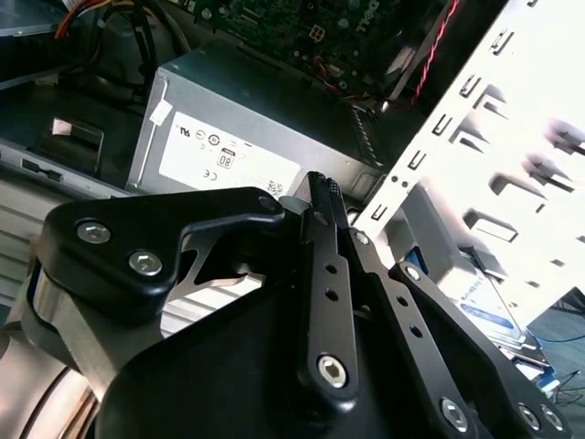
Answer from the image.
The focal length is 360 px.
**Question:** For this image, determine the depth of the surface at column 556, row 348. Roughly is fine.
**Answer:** The camera is separated from the surface at column 556, row 348 by 172 centimeters.

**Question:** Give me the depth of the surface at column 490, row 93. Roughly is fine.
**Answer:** The distance between the lens and the surface at column 490, row 93 is 33 centimeters.

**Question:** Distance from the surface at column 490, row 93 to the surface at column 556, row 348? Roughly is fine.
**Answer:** Going straight from the surface at column 556, row 348 to the surface at column 490, row 93 covers 191 centimeters.

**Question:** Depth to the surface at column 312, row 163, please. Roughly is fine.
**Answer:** Measured from the camera, the surface at column 312, row 163 is 22 centimeters away.

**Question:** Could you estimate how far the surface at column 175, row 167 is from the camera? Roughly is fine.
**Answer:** The surface at column 175, row 167 lies at roughly 22 centimeters from the camera.

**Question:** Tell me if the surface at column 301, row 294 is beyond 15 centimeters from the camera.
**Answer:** no

